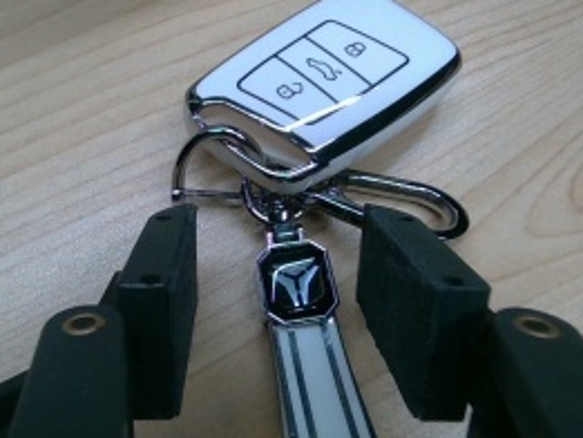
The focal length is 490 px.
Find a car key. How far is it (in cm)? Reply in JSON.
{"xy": [325, 88], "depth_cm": 11.2}
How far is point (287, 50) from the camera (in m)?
0.116
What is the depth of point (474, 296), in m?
0.068
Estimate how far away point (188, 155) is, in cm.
11.9
